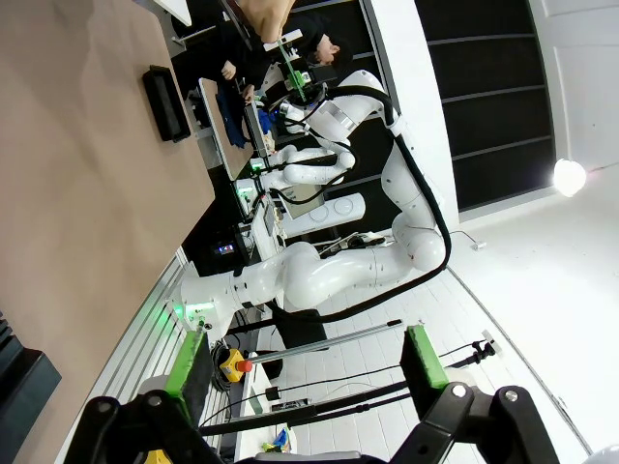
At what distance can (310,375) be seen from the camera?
3.369 metres

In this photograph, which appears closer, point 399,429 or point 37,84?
point 37,84

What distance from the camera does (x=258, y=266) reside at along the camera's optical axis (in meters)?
0.937

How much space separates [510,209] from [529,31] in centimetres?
304.8

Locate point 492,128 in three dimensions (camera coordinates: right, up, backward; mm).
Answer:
(2863, 1701, -4746)

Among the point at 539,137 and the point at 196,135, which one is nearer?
the point at 196,135

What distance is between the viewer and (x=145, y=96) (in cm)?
66.0

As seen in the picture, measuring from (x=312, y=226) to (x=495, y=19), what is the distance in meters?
4.302

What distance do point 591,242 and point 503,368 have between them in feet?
8.444

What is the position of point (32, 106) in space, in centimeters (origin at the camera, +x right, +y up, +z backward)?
(-32.7, 15.5, -30.0)

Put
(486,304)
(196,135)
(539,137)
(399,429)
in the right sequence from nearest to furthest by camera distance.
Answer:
1. (196,135)
2. (399,429)
3. (486,304)
4. (539,137)

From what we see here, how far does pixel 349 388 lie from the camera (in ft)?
10.092

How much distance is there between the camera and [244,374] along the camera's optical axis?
1.097 metres

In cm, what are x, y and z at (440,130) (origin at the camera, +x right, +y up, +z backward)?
(185.5, 151.1, -453.3)

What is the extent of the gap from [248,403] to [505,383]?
7.809 feet

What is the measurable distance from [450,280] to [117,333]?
4.120 metres

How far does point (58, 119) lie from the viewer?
0.353m

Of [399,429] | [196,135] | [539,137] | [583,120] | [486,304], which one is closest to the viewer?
[196,135]

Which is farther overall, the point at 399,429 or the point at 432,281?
the point at 432,281

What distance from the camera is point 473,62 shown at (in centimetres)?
435.9

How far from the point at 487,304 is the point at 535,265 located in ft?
3.178

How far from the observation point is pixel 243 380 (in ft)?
3.557

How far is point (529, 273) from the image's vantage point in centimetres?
357.4
